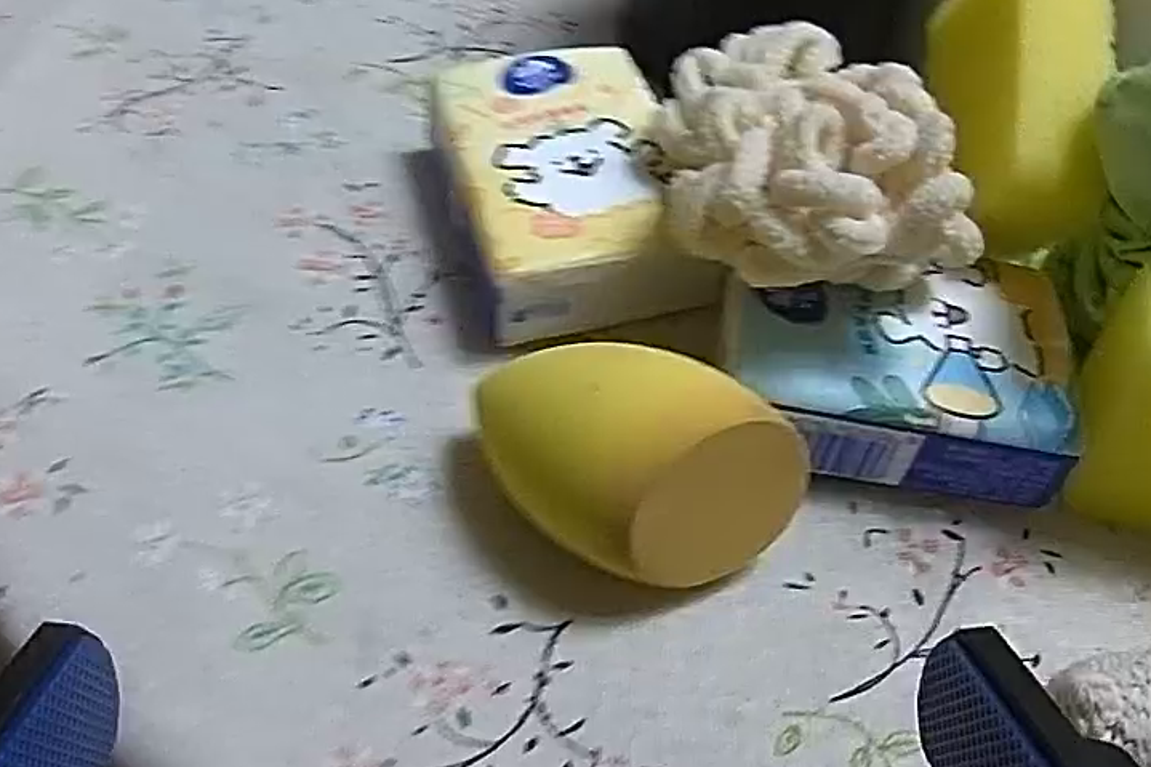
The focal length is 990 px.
Splitting the photo down the middle, which half would be wrong to throw away if the blue tissue pack @ (945, 385) is needed, right or left?
Answer:
Right.
To wedge a folded napkin into the gap between the yellow egg-shaped sponge @ (652, 465) and the blue tissue pack @ (945, 385), which side of the yellow egg-shaped sponge @ (652, 465) should it go against, from the camera's view: left or right?
Answer:
Right.
If the items were listed from top to bottom as they appear in the image, would the yellow egg-shaped sponge @ (652, 465) come before the yellow tissue pack @ (537, 140)?
Answer:
No.
With image rows numbered from the top starting at zero, is the row number of the blue tissue pack @ (945, 385) larger than that of the yellow tissue pack @ (537, 140)?
Answer:
Yes.
